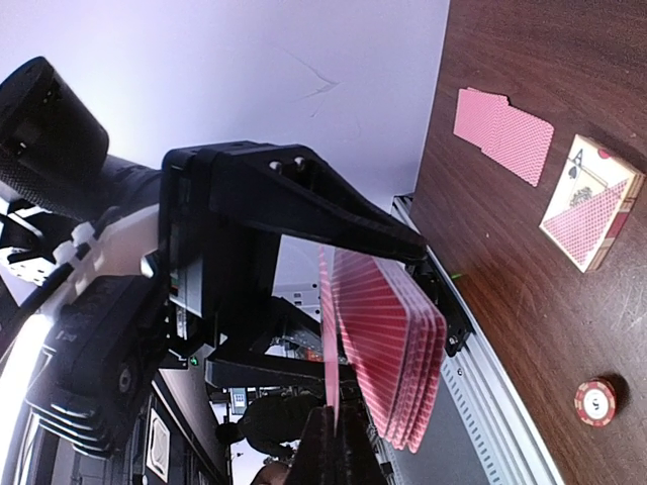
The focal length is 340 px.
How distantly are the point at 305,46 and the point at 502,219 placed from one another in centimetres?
36.2

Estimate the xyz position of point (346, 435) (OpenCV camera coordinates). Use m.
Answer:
(0.004, 0.048, 0.074)

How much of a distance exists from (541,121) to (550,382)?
0.25m

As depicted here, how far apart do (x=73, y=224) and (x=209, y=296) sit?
123 millimetres

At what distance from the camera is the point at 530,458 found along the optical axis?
27.6 centimetres

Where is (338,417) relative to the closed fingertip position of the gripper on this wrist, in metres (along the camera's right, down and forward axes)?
(0.001, -0.007, -0.008)

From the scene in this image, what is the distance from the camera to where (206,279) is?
0.424 ft

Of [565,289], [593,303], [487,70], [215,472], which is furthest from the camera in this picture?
[215,472]

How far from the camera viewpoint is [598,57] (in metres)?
0.19

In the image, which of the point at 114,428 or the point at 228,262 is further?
the point at 228,262

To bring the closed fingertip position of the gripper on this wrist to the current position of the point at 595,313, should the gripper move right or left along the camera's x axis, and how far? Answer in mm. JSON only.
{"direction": "right", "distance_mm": 222}

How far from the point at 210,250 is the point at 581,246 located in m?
0.26

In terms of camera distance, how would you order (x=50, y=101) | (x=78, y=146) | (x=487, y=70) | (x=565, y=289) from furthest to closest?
(x=487, y=70) → (x=565, y=289) → (x=78, y=146) → (x=50, y=101)

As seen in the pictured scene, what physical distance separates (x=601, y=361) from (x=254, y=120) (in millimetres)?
546

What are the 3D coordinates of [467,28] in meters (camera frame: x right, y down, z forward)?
(0.179, -0.273, 0.360)

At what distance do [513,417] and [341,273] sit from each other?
317 millimetres

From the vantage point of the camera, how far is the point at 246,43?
17.11 inches

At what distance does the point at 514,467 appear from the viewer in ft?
0.96

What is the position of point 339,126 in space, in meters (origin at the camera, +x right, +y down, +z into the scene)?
(0.018, -0.187, 0.545)

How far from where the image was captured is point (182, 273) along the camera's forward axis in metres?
0.13

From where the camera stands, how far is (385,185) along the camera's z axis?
63.2cm

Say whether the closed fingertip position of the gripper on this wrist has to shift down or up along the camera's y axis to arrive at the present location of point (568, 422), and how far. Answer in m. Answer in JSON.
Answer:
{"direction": "down", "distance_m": 0.117}

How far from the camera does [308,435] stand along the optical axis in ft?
0.25

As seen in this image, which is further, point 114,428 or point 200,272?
point 200,272

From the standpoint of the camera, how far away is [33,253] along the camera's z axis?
0.15 metres

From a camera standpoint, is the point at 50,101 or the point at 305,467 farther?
the point at 50,101

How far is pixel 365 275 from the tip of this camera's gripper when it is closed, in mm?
54
